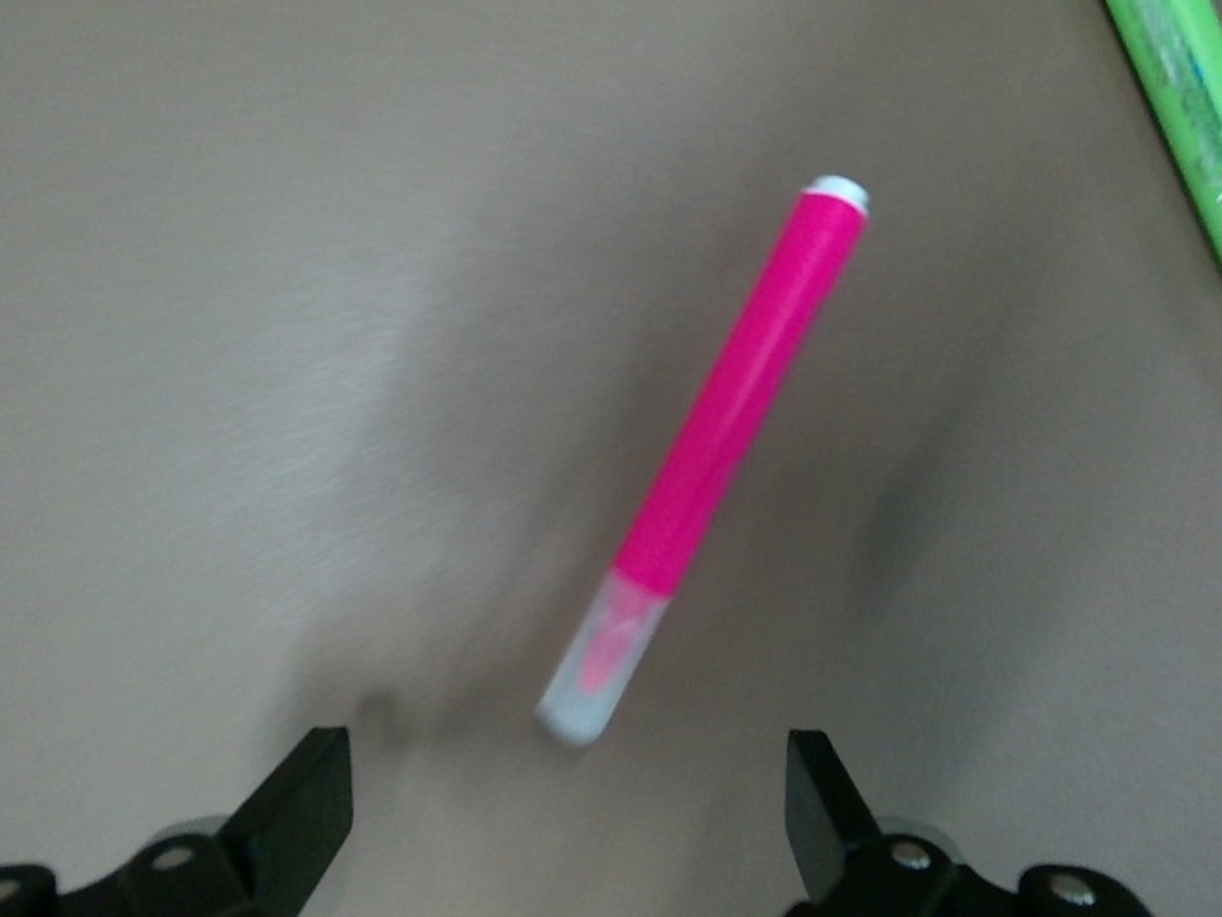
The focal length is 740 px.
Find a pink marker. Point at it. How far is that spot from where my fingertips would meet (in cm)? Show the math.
Where the fingertips would meet: at (570, 746), depth: about 16.4 cm
Pink marker: at (825, 224), depth: about 15.1 cm
Ahead = object depth - fingertip depth = 15.1 - 16.4 = -1.3 cm
Right of the fingertips: about 5.3 cm
Down from the fingertips: about -11.2 cm
Straight-line distance = sqrt(ahead^2 + right^2 + down^2) = sqrt((-1.3)^2 + 5.3^2 + (-11.2)^2) = 12.5 cm
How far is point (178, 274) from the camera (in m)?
0.149
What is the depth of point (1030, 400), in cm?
17.0
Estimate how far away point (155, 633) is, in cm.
15.5
